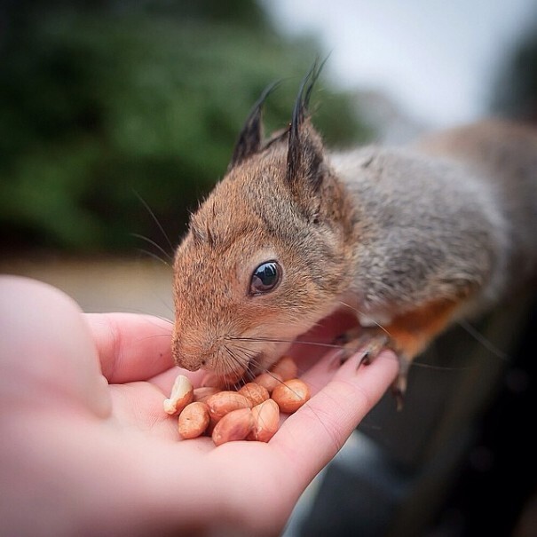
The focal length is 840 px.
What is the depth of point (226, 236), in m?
0.323
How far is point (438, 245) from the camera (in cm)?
38.1
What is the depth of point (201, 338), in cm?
30.9
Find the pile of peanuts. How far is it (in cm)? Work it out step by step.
Pixel: (237, 406)
Opposite edges: (168, 413), (308, 391)
Size in the image = √((308 - 168)² + (413 - 391)²) = 142 px
Actual size ≈ 5.3 cm
Depth = focal length × actual size / size in the image = 840 × 5.3 / 142 = 31.4 cm
